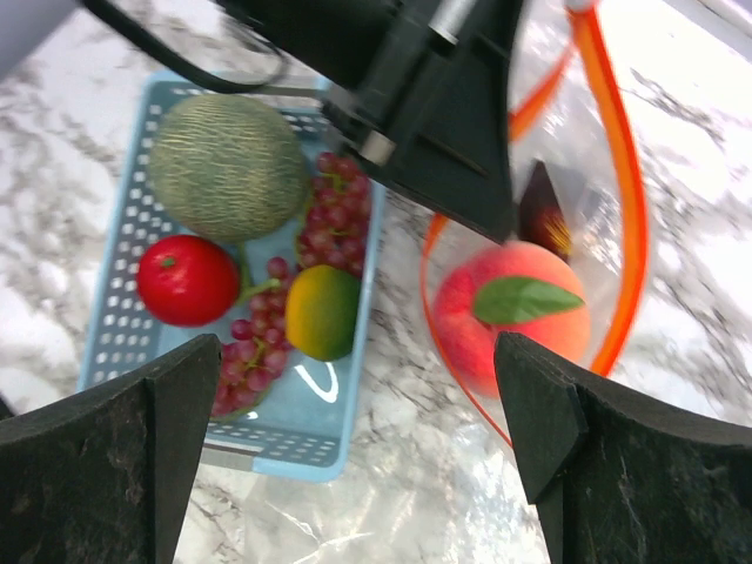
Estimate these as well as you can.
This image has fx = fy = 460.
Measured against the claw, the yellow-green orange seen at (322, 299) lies left.
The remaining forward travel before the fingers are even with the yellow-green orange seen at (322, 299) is 12.8 centimeters.
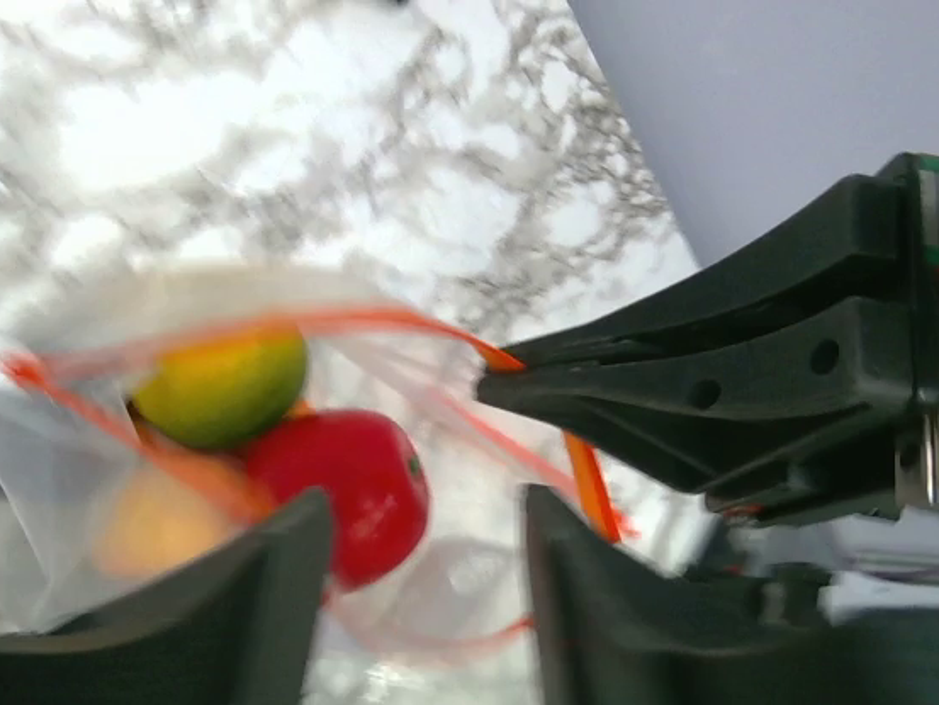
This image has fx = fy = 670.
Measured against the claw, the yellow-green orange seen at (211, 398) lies left.
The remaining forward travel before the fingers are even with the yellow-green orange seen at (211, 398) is 9.8 centimeters.
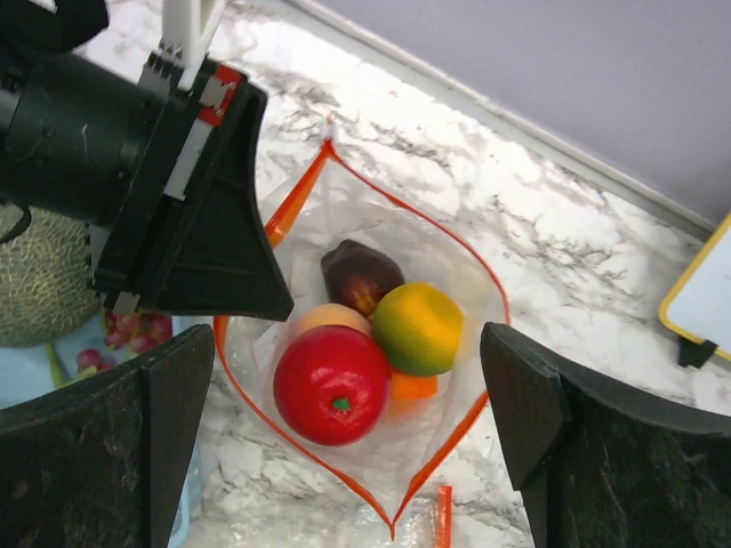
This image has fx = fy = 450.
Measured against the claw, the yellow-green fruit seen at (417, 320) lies right.
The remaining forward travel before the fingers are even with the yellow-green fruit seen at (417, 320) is 10.2 centimeters.
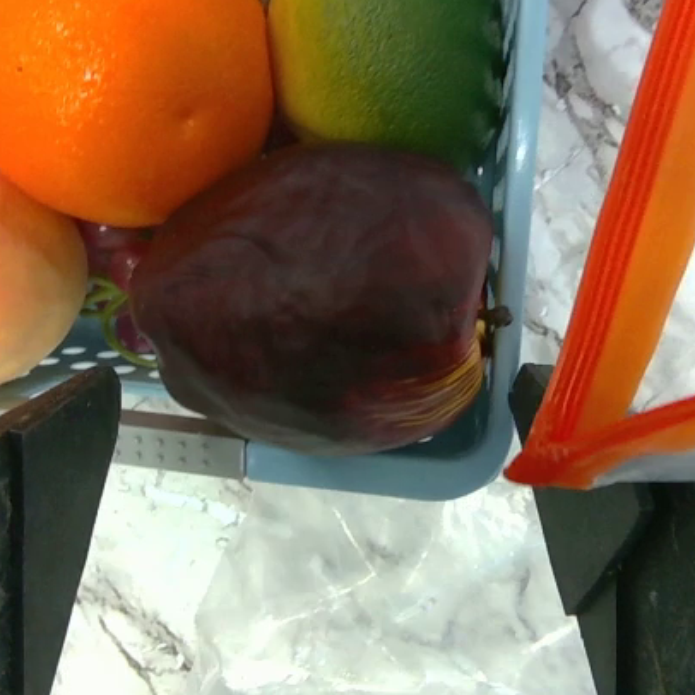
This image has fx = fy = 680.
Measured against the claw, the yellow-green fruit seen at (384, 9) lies right.
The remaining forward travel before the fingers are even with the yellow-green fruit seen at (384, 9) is 7.0 centimeters.
